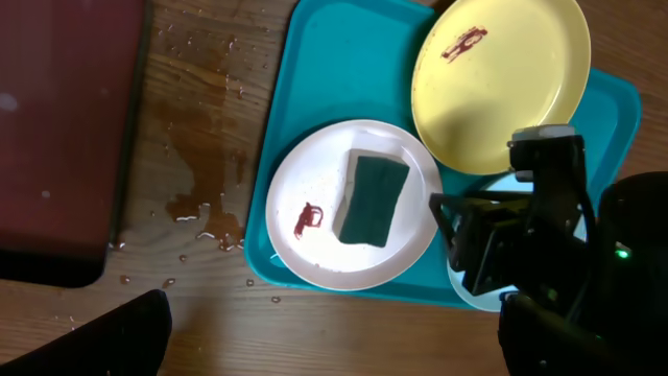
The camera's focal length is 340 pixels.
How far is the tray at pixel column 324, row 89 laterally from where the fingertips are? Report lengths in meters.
Close to 0.011m left.
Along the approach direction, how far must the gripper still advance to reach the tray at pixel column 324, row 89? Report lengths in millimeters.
Around 264mm forward.
